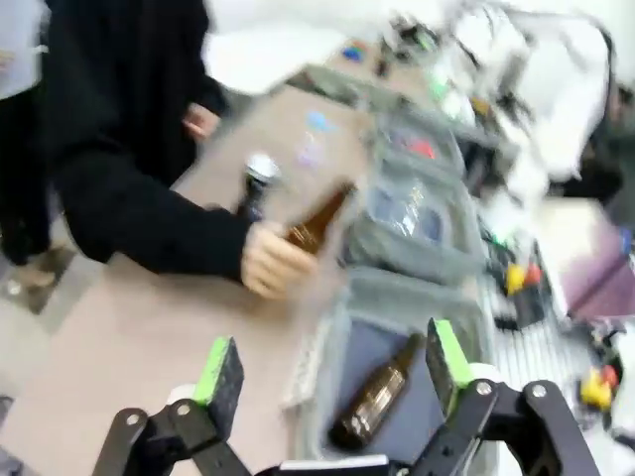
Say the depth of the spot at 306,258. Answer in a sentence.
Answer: I'd estimate 42.9 centimeters.
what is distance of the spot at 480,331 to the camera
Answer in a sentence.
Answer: It's about 46.7 centimeters away.
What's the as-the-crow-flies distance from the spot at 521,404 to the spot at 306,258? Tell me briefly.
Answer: Estimated: 34.9 centimeters.
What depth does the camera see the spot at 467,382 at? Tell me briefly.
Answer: 10.4 centimeters or so.
